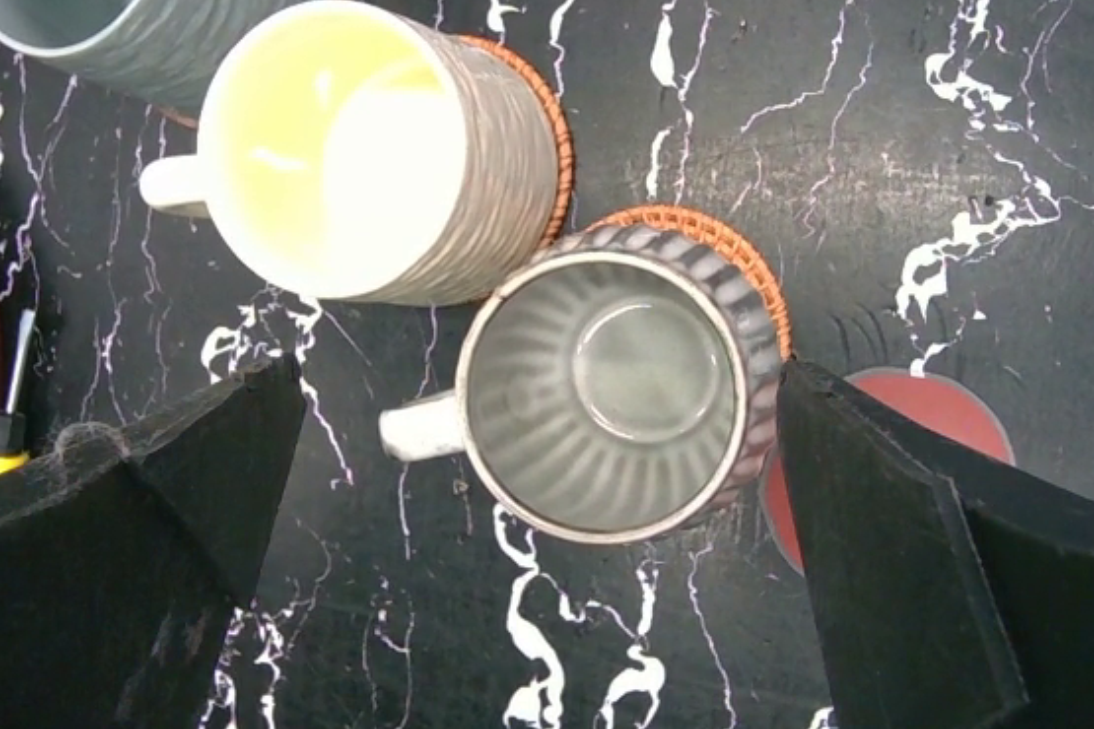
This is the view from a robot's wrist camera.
For a two-finger grasp, how wide is the pale grey cup at 608,410? I need it in millimetres. Just the number.
Answer:
98
